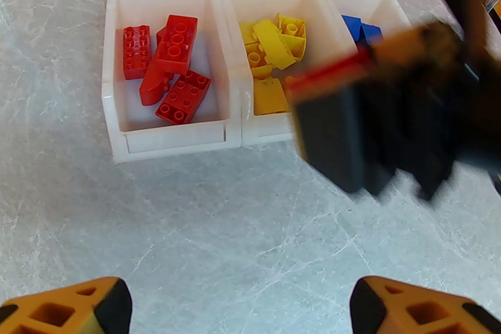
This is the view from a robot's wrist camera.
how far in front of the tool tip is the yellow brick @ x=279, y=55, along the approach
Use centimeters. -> roughly 26.0 centimeters
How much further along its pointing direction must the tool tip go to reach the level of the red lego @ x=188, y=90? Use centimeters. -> roughly 26.0 centimeters
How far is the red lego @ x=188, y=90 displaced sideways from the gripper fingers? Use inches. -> 1.1 inches left
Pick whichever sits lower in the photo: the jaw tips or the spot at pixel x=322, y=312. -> the spot at pixel x=322, y=312
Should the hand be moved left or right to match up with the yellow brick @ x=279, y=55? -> right
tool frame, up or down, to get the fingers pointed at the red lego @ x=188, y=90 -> down
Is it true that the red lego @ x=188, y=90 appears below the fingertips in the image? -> no
